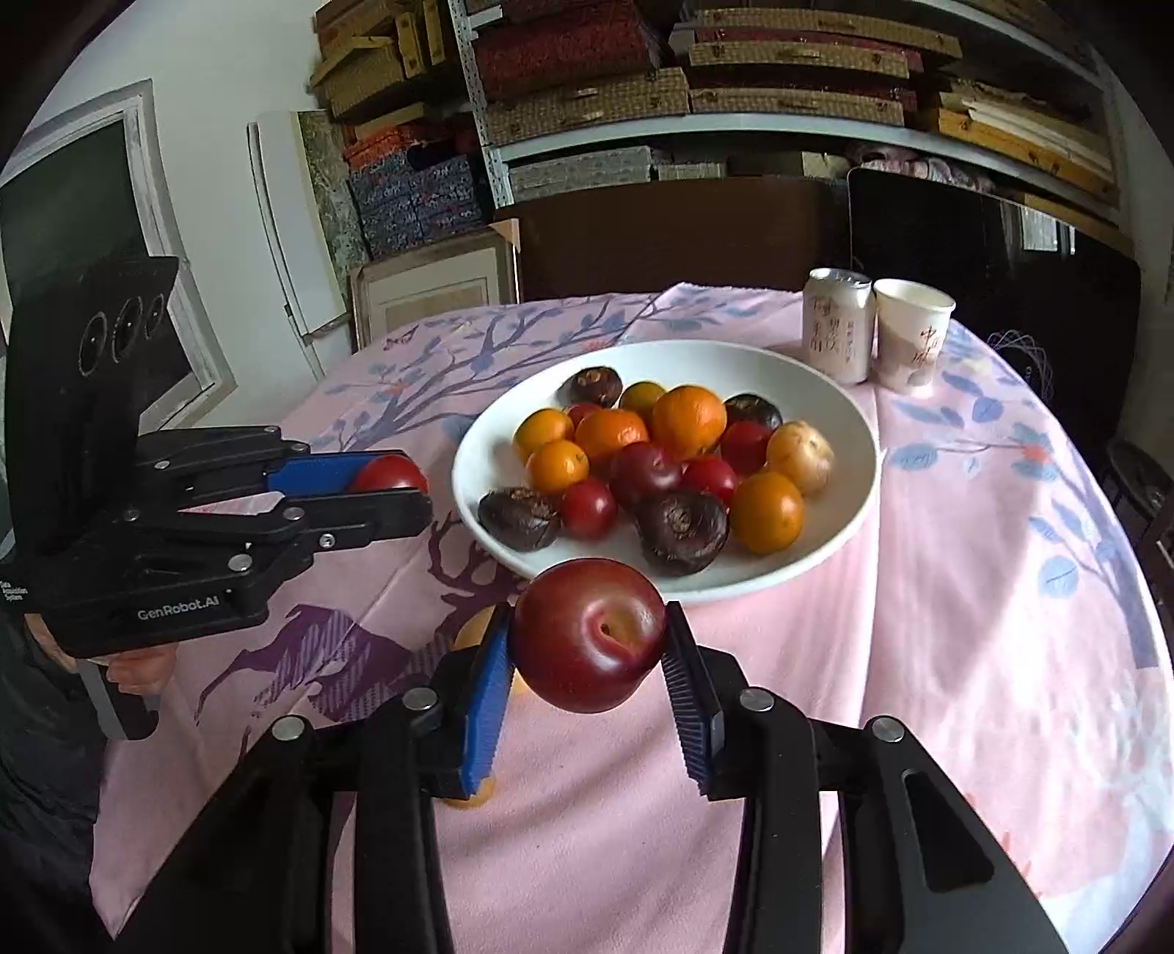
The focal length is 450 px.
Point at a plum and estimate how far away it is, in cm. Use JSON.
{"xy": [587, 635], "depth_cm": 9.9}
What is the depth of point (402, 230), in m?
1.250
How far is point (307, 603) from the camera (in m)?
0.249
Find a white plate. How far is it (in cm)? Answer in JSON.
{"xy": [852, 477], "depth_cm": 21.7}
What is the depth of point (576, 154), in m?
0.968
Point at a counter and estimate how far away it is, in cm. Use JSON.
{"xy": [953, 660], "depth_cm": 14.4}
